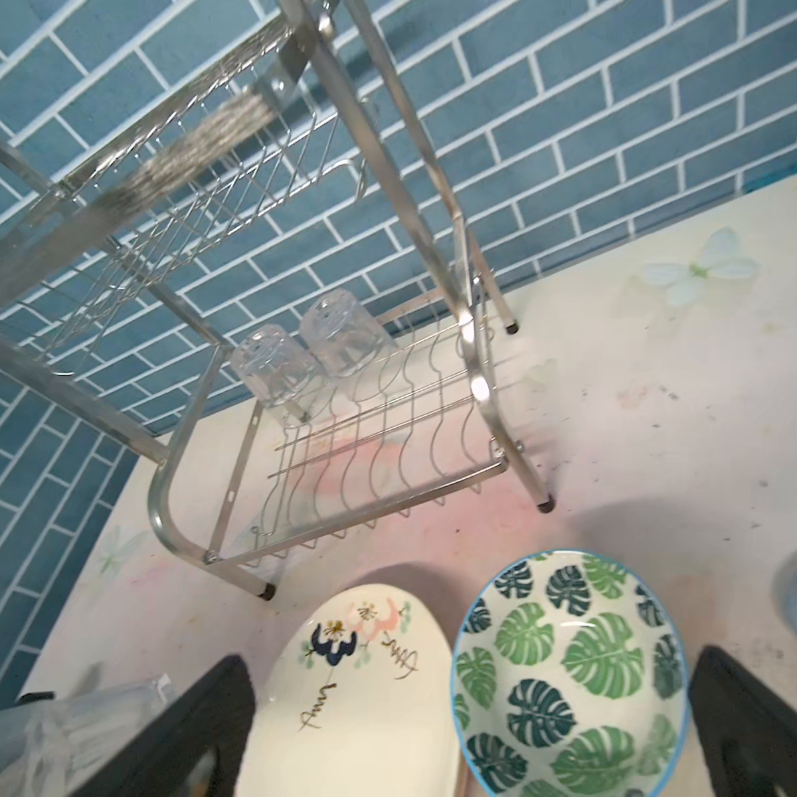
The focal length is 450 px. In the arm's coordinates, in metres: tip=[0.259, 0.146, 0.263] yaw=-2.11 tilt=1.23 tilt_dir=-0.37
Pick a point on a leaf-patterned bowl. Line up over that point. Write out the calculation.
Leaf-patterned bowl: at (570, 673)
Spot straight below the gripper: (626, 769)
Offset right in the image ≈ -0.025 m
Offset up in the image ≈ 0.047 m
Image right, in the arm's axes = (cos(yaw), sin(yaw)) = (cos(-2.11), sin(-2.11)) = (-0.513, -0.858)
Image up, in the arm's axes = (-sin(yaw), cos(yaw)) = (0.858, -0.513)
Move = offset right × image right + offset up × image up = -0.025 × (-0.513, -0.858) + 0.047 × (0.858, -0.513) = (0.053, -0.003) m
Goal = tip + move = (0.259, 0.146) + (0.053, -0.003) = (0.312, 0.143) m
Distance to move = √(0.053² + (-0.003)²) = 0.053 m
Lined up before moving (within 0.02 m)? 0.053 ≥ 0.02, so no
